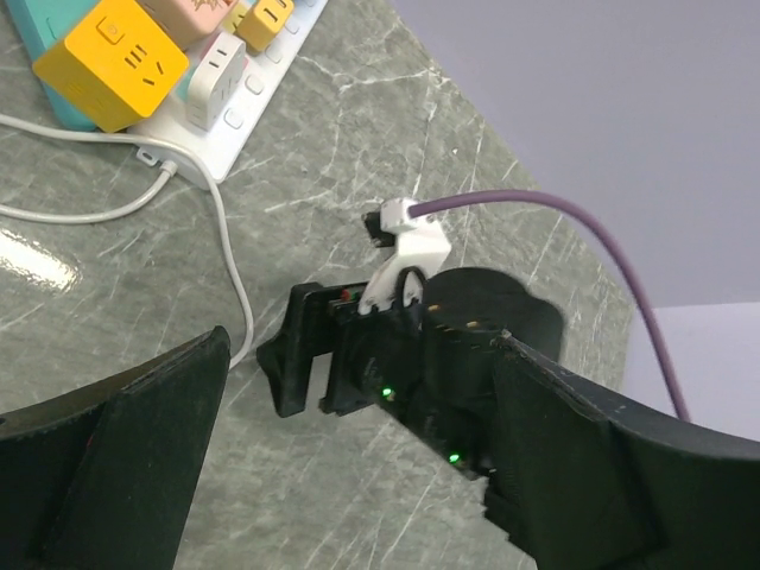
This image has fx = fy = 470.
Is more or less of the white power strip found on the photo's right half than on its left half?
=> less
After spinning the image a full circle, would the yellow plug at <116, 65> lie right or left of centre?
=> left
